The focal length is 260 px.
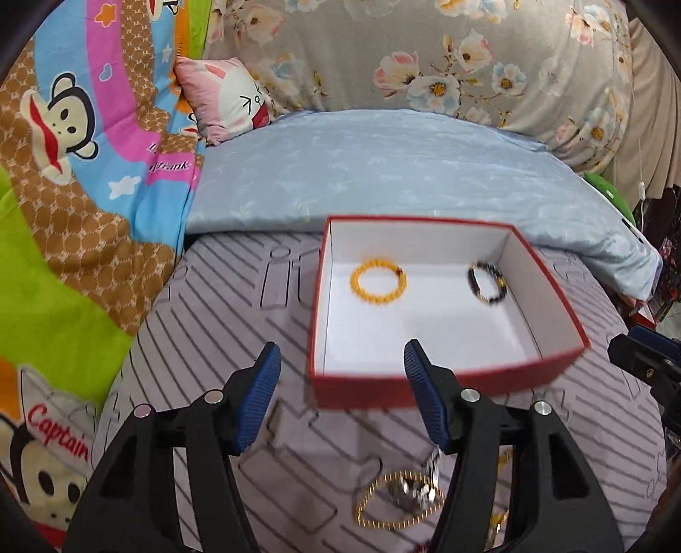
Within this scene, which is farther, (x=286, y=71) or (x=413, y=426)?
(x=286, y=71)

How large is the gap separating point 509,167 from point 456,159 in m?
0.174

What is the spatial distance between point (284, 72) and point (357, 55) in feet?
0.946

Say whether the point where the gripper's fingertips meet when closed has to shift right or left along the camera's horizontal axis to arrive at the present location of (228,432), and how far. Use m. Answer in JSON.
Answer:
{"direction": "left", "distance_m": 0.033}

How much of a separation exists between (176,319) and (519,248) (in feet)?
1.312

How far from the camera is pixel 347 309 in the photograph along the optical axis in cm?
26.0

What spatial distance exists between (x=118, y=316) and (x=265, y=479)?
0.944 ft

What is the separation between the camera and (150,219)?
1.051 feet

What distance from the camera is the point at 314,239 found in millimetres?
349

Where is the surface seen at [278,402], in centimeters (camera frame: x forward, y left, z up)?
(19.0, 5.1, -10.1)

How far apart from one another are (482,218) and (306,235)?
0.253 m

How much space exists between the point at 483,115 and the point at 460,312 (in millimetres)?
1055

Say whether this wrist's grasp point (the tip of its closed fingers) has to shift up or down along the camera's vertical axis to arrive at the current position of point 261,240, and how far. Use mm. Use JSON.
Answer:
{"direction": "up", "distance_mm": 84}

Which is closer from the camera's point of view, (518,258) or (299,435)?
(299,435)

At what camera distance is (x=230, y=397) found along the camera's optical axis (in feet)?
0.244

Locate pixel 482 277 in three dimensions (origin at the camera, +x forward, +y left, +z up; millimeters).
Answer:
(289, -173, -2)

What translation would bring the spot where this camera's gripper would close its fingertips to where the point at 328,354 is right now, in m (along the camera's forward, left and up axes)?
(0.093, 0.010, -0.033)

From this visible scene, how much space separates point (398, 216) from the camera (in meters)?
0.274

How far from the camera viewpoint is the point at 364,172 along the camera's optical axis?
44.2cm

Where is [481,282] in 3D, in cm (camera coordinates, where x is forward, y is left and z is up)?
(28.3, -16.9, -0.7)

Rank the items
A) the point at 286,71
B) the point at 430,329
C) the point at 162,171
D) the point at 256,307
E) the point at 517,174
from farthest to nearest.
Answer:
the point at 286,71
the point at 517,174
the point at 162,171
the point at 256,307
the point at 430,329

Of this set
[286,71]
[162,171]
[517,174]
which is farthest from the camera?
[286,71]

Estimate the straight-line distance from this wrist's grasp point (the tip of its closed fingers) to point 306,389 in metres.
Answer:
0.094

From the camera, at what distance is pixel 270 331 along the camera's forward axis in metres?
0.241

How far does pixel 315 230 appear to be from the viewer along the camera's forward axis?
34.8cm

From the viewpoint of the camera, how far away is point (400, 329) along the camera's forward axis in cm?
24.1
